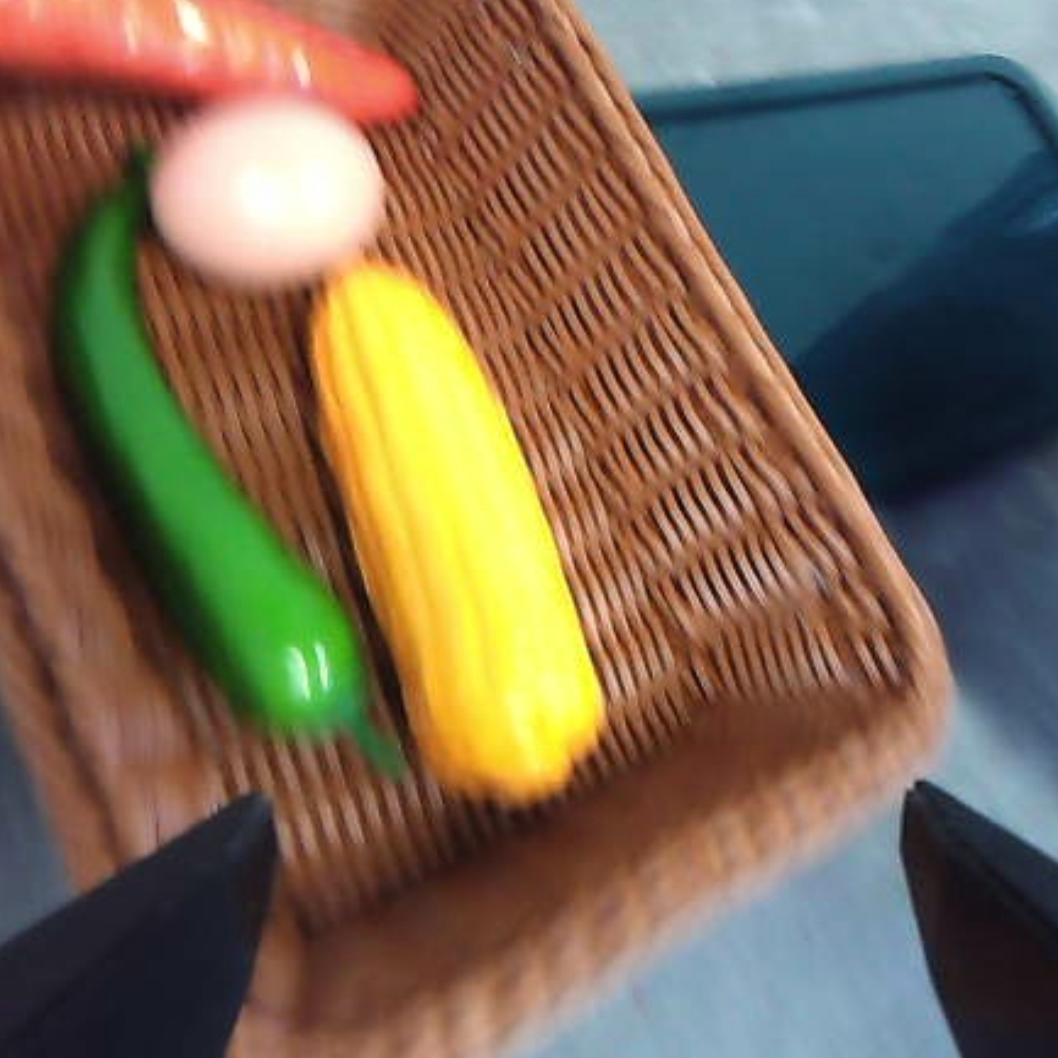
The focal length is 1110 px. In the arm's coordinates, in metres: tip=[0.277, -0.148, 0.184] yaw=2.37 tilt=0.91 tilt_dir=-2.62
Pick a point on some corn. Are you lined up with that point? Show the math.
Corn: pixel (450, 563)
Spot straight below the gripper: (417, 966)
Offset right in the picture ≈ 0.000 m
Offset up in the picture ≈ 0.083 m
Picture right, in the arm's axes = (cos(yaw), sin(yaw)) = (cos(2.37), sin(2.37)) = (-0.717, 0.697)
Picture up, in the arm's axes = (-sin(yaw), cos(yaw)) = (-0.697, -0.717)
Move = offset right × picture right + offset up × picture up = 0.000 × (-0.717, 0.697) + 0.083 × (-0.697, -0.717) = (-0.058, -0.060) m
Target = tip + move = (0.277, -0.148) + (-0.058, -0.060) = (0.219, -0.208) m
Distance to move = √((-0.058)² + (-0.060)²) = 0.083 m
Lined up (within 0.02 m)? 0.083 ≥ 0.02, so no
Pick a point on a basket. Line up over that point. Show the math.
Basket: pixel (773, 553)
Spot straight below the gripper: (417, 966)
Offset right in the picture ≈ 0.088 m
Offset up in the picture ≈ 0.106 m
Picture right, in the arm's axes = (cos(yaw), sin(yaw)) = (cos(2.37), sin(2.37)) = (-0.717, 0.697)
Picture up, in the arm's axes = (-sin(yaw), cos(yaw)) = (-0.697, -0.717)
Move = offset right × picture right + offset up × picture up = 0.088 × (-0.717, 0.697) + 0.106 × (-0.697, -0.717) = (-0.137, -0.015) m
Target = tip + move = (0.277, -0.148) + (-0.137, -0.015) = (0.140, -0.163) m
Distance to move = √((-0.137)² + (-0.015)²) = 0.138 m
Lined up to begin with (within 0.02 m)? 0.138 ≥ 0.02, so no
